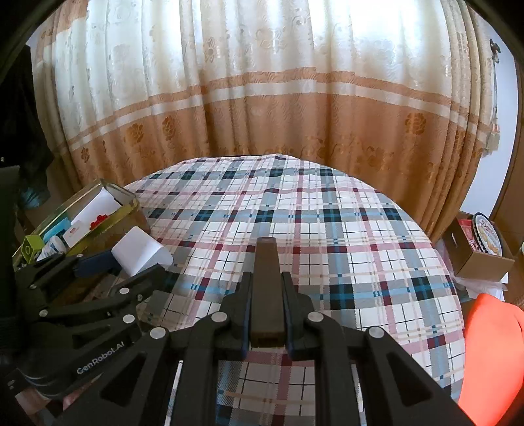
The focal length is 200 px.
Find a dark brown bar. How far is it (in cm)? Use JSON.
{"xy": [268, 332], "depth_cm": 7.6}
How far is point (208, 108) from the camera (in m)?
0.50
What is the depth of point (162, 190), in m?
0.32
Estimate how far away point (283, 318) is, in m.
0.08
